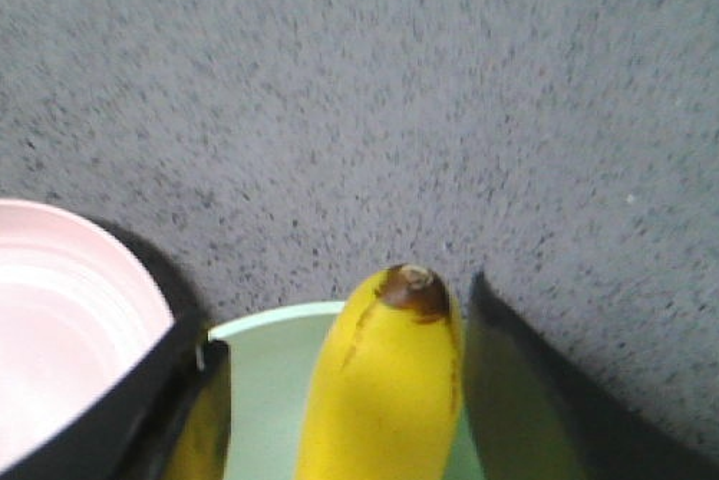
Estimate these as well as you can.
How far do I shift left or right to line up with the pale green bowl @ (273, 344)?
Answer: Left by 20 mm
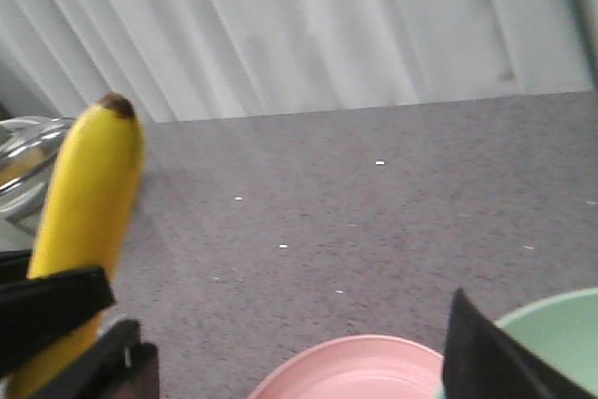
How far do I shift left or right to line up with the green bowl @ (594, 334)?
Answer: Right by 166 mm
